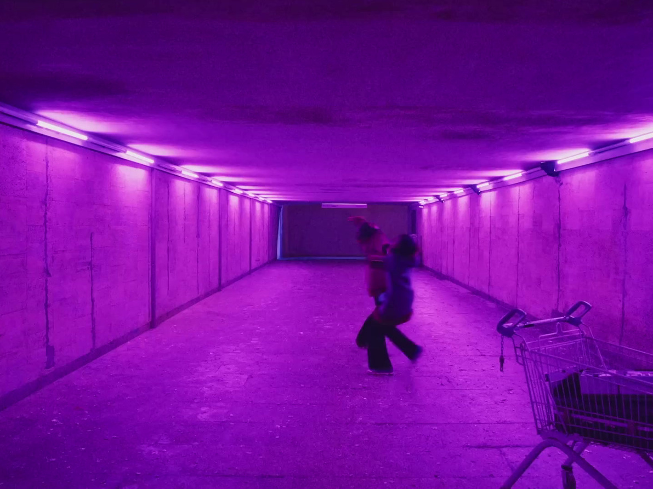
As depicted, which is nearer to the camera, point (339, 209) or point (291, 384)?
point (291, 384)

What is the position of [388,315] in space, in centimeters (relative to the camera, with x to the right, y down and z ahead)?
(74, 84, 534)

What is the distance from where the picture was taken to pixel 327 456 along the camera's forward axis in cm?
356

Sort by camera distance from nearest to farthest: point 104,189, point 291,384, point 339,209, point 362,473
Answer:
point 362,473 < point 291,384 < point 104,189 < point 339,209

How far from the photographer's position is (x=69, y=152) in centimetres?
584

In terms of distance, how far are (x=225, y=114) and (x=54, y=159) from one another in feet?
7.31

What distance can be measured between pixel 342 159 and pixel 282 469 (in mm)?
5617

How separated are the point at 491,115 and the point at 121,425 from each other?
186 inches

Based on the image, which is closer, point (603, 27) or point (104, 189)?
point (603, 27)

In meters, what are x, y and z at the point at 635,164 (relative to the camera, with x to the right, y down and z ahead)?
(4.00, -1.04, 5.70)

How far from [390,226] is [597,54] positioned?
23850 millimetres

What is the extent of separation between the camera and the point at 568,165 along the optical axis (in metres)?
7.45

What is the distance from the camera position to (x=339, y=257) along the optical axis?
27.3 meters

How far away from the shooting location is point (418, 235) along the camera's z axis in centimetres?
2333

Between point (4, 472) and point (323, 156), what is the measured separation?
19.1 ft

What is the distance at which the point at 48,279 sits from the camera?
5432mm

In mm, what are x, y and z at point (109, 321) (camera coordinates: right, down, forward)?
(-3176, 1130, 6890)

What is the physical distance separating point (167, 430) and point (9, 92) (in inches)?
131

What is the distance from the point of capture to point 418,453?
358 cm

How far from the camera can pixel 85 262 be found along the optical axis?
6.23 metres

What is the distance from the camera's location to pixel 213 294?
1243cm

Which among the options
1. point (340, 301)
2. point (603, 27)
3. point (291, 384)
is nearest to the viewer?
point (603, 27)

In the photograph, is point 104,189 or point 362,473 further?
point 104,189
